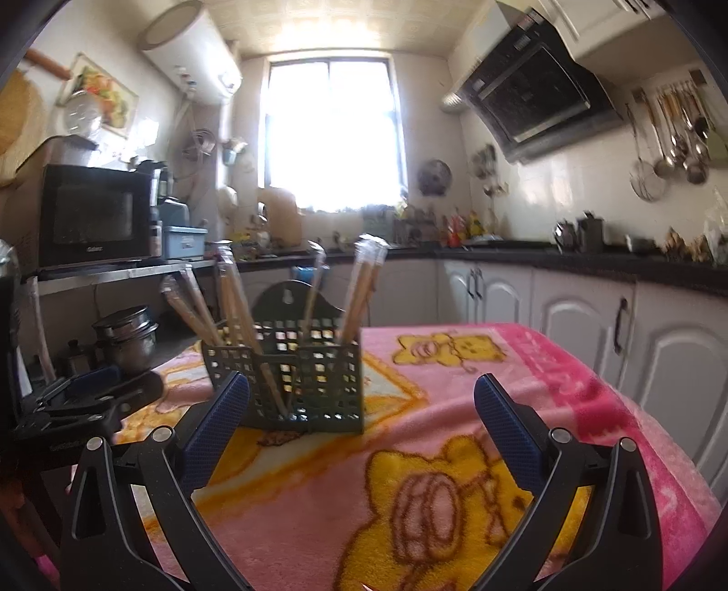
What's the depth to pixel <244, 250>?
Looks like 1.828 metres.

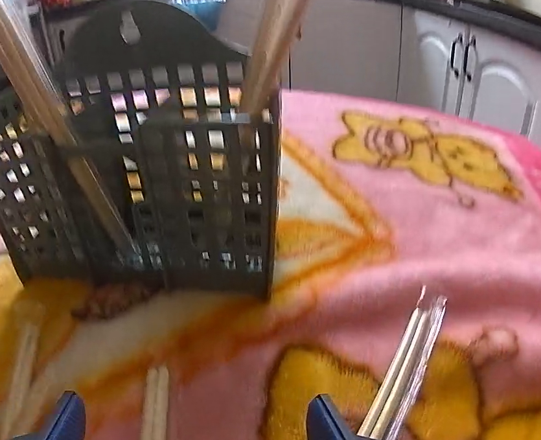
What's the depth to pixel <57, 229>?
Looks like 0.208 metres.

